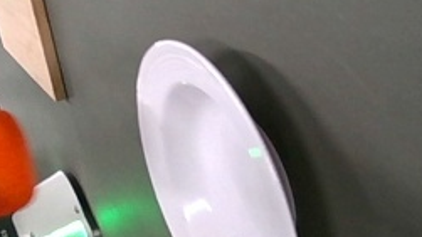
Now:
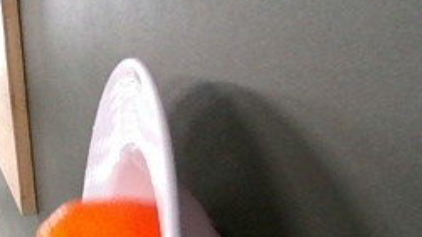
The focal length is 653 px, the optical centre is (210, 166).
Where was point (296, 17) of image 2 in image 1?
[261, 17]
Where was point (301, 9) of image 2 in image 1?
[263, 14]
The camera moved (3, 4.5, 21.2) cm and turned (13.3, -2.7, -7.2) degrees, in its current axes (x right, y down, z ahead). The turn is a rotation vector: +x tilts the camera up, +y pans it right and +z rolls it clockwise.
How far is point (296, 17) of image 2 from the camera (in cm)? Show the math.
In image 1: (261, 17)
Lens distortion: small
Without the rotation = (261, 17) rotated by (-13.3, 2.7, 7.2) degrees = (299, 180)
Parallax in y = 180 − 17 = 163 px
Pixels from centre = 180 − 166 = 14 px
Depth = (focal length × move down − pixels from centre × move ahead) / parallax = (653 × 4.5 − 14 × 21.2) / 163 = (2938.5 − 296.8) / 163 = 2641.7 / 163 = 16.2 cm
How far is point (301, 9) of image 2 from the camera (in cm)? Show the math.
In image 1: (263, 14)
Lens distortion: small
Without the rotation = (263, 14) rotated by (-13.3, 2.7, 7.2) degrees = (301, 177)
Parallax in y = 177 − 9 = 168 px
Pixels from centre = 177 − 166 = 11 px
Depth = (focal length × move down − pixels from centre × move ahead) / parallax = (653 × 4.5 − 11 × 21.2) / 168 = (2938.5 − 233.2) / 168 = 2705.3 / 168 = 16.1 cm
